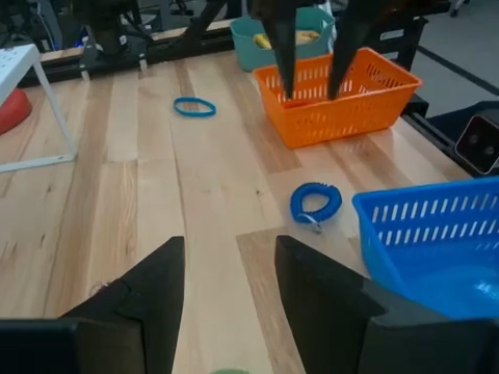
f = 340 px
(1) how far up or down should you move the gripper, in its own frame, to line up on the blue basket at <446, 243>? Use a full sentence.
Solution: The up/down move of the end effector in its own frame that lines it up with the blue basket at <446, 243> is 2.8 in down.
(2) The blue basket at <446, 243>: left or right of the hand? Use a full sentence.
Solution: The side of the gripper that the blue basket at <446, 243> is on is the right.
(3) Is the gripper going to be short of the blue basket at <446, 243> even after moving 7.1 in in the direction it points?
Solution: no
